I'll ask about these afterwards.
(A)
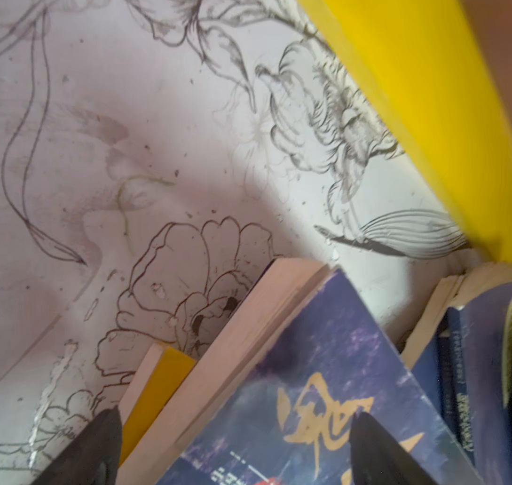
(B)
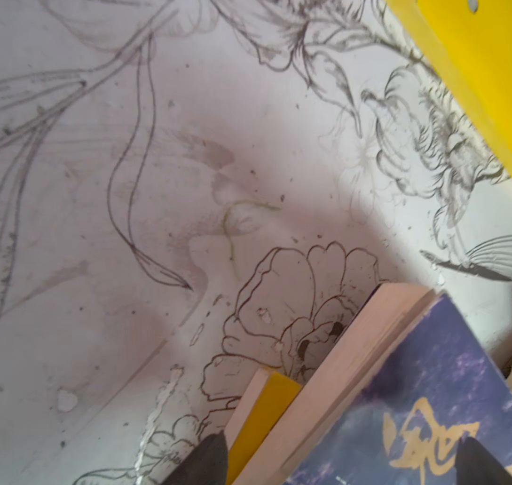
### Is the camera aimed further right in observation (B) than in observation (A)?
No

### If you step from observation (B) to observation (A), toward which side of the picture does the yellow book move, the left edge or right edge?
Left edge

